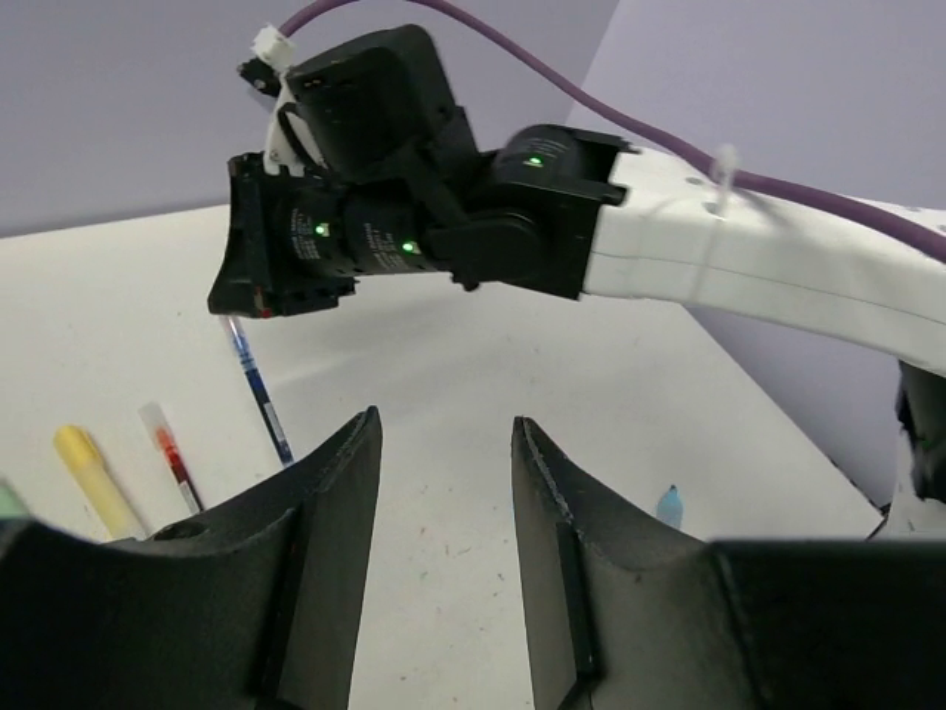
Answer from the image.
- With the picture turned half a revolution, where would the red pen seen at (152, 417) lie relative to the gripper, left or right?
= right
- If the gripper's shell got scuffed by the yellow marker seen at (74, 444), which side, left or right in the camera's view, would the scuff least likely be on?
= right
